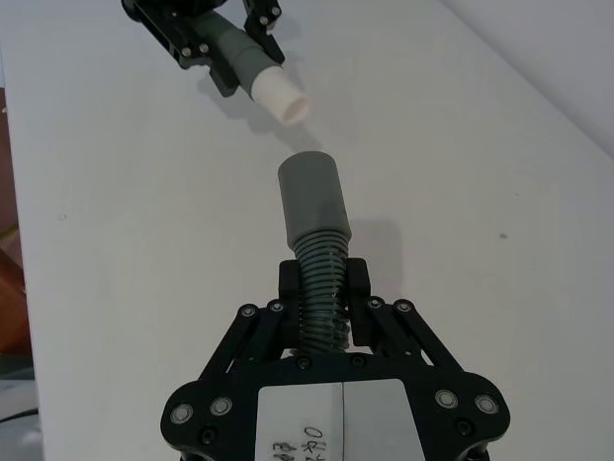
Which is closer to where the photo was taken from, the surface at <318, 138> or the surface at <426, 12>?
I'd say the surface at <318, 138>.
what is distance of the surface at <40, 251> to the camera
That's 26.7 centimetres.
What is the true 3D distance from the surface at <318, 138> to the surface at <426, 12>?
Estimated: 21.9 centimetres.
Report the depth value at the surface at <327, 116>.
Estimated at 33.3 centimetres.
